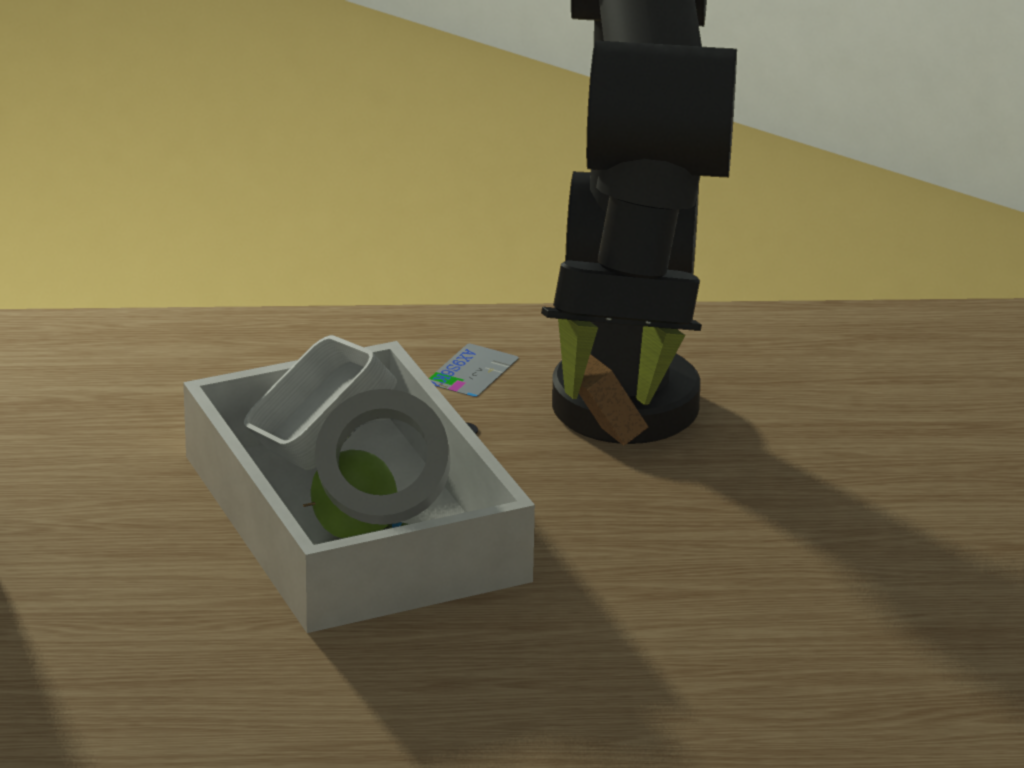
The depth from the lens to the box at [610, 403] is 8.5 feet.
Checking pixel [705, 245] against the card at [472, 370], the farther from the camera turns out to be pixel [705, 245].
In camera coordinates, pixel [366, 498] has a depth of 8.8 feet.
